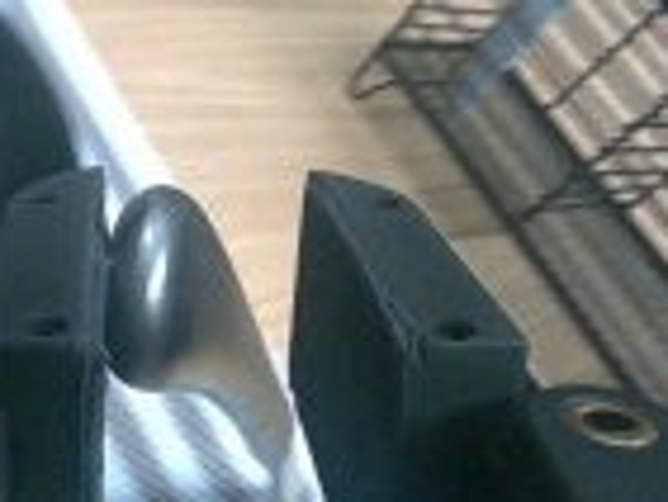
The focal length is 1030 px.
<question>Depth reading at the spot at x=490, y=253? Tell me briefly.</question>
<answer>0.439 metres or so.</answer>
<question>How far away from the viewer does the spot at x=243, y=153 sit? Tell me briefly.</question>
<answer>Roughly 0.385 metres.</answer>
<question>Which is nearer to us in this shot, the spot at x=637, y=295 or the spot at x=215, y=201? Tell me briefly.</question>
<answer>The spot at x=215, y=201 is the nearer one.</answer>
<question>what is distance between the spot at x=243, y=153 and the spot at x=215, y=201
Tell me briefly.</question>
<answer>I'd say 0.033 metres.</answer>
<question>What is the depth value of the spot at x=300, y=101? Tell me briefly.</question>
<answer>0.428 metres or so.</answer>
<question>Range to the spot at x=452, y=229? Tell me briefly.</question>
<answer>It's roughly 0.434 metres from the lens.</answer>
